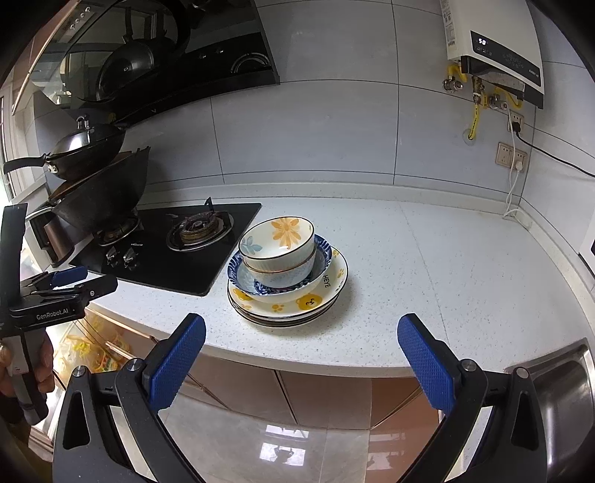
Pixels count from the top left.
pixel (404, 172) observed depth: 0.635m
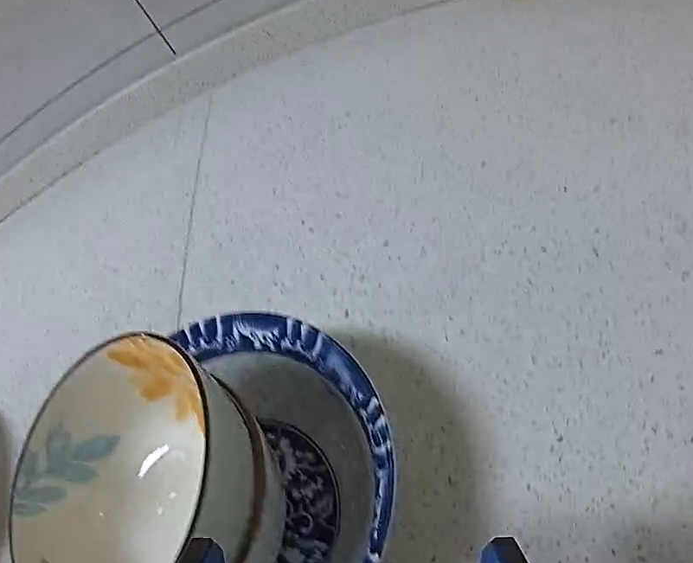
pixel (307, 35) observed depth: 0.484m
